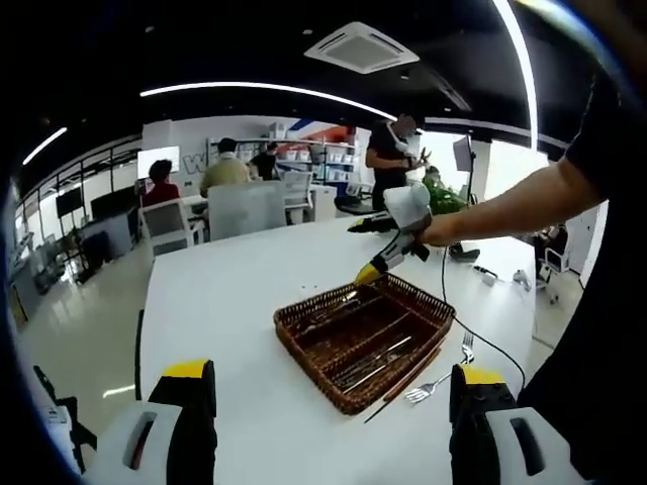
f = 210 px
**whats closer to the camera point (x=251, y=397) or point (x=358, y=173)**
When point (x=251, y=397) and point (x=358, y=173) are compared by distance to the camera, the closer is point (x=251, y=397).

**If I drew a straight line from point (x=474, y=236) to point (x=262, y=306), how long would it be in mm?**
A string stretched from point (x=474, y=236) to point (x=262, y=306) would measure 489 mm.

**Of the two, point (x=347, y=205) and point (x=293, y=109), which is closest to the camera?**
Looking at point (x=347, y=205) and point (x=293, y=109), the camera sits closer to point (x=347, y=205).

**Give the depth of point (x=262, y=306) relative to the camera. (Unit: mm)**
The distance between the lens and point (x=262, y=306) is 504 mm.

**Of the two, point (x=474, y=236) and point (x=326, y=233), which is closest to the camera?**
Comparing point (x=474, y=236) and point (x=326, y=233), the smaller distance from the camera belongs to point (x=474, y=236).

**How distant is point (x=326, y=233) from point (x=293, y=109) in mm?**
Between point (x=293, y=109) and point (x=326, y=233), the distance is 4556 mm.

